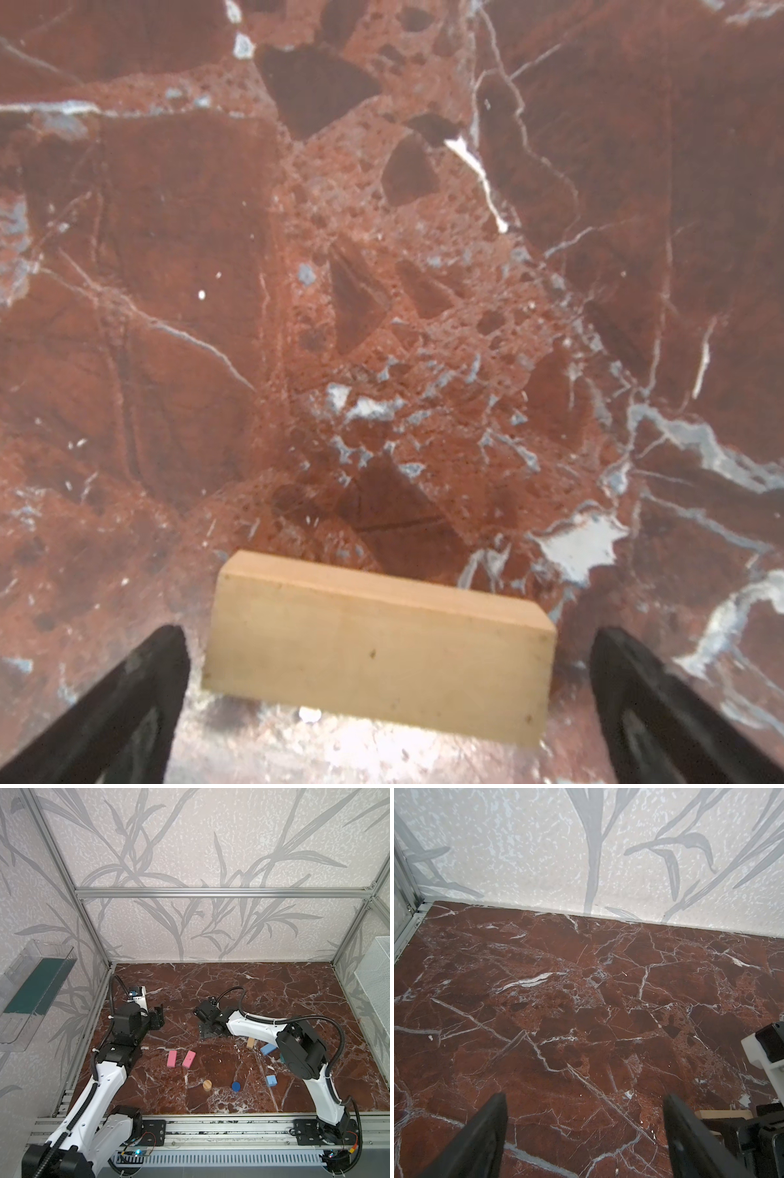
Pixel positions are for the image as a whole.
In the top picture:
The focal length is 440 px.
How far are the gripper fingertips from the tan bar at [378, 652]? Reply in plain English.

Measured at the fingertips, my distance to the tan bar at [378, 652] is 0.2 cm.

